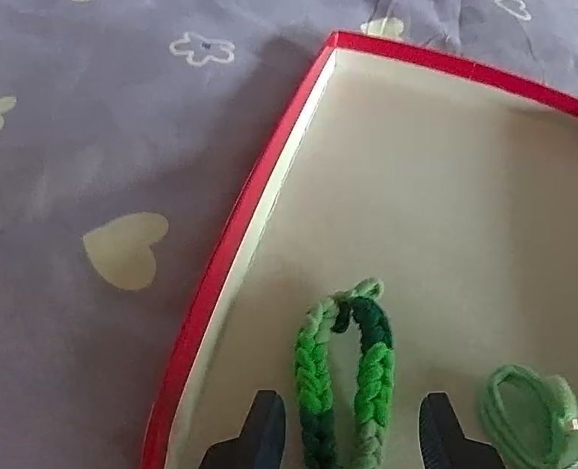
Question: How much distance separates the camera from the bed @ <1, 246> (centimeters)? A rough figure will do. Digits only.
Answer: 18

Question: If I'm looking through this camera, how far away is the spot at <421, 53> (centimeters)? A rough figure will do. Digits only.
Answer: 29

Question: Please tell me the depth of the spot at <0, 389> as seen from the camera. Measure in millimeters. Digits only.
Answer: 137

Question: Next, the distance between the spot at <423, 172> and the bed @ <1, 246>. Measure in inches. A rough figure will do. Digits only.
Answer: 8

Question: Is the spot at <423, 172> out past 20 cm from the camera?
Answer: yes

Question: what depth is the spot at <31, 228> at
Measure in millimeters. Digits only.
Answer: 185

